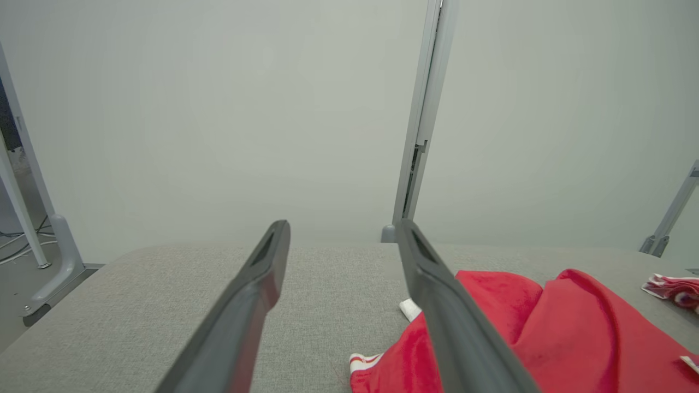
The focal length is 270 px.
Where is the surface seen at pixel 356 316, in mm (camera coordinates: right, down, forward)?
(9, 122, 301)

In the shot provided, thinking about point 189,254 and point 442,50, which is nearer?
point 189,254

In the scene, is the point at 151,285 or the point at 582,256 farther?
the point at 582,256

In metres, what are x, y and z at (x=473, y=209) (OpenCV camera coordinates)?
(0.375, 0.002, 0.804)

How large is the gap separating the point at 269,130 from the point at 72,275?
2.445 ft

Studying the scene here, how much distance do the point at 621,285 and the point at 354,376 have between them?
465 millimetres

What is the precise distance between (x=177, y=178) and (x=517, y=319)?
2.541 ft

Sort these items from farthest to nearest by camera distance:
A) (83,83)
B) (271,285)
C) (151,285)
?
(83,83)
(151,285)
(271,285)

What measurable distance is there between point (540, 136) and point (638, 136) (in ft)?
1.078

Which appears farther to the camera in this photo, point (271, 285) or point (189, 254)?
point (189, 254)

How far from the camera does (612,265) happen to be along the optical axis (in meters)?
0.473

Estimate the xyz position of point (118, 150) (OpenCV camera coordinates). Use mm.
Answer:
(-575, -147, 646)

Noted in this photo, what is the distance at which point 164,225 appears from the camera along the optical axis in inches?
29.19

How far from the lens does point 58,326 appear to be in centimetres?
27.2

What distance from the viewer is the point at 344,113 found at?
66.4cm

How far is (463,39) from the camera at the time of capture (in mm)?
615

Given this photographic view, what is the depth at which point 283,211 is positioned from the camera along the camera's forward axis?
2.477 ft

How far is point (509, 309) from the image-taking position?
0.272 metres

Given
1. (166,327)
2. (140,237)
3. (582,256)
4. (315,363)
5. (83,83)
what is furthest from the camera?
(140,237)

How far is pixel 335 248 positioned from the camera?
0.450 m

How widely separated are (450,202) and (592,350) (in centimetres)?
57.2

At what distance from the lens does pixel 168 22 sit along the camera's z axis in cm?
54.8

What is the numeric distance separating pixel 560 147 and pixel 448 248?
21.63 inches
